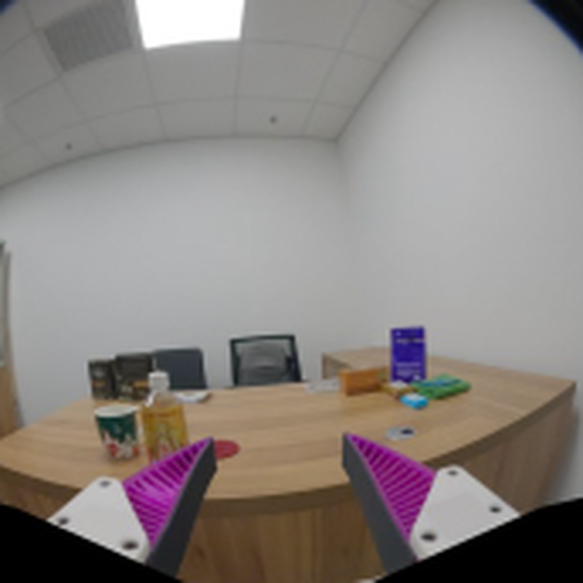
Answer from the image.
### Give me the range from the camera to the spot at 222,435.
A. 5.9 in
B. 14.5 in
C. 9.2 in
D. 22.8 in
D. 22.8 in

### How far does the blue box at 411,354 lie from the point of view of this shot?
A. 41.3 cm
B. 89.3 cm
B. 89.3 cm

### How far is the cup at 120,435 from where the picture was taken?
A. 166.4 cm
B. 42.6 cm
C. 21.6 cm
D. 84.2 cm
B. 42.6 cm

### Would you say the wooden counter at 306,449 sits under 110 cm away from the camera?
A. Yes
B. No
A. Yes

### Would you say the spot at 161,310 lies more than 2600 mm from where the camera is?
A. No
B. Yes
A. No

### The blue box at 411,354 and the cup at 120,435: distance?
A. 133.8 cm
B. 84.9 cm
B. 84.9 cm

